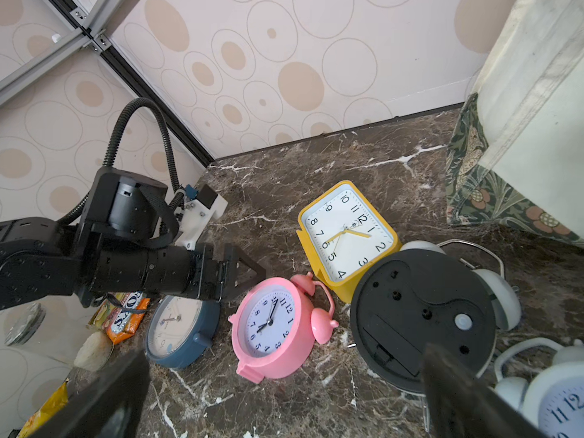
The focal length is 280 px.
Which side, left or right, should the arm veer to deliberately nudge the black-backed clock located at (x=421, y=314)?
right

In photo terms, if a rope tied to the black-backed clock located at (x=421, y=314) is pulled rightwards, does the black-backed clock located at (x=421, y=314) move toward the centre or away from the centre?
away from the centre

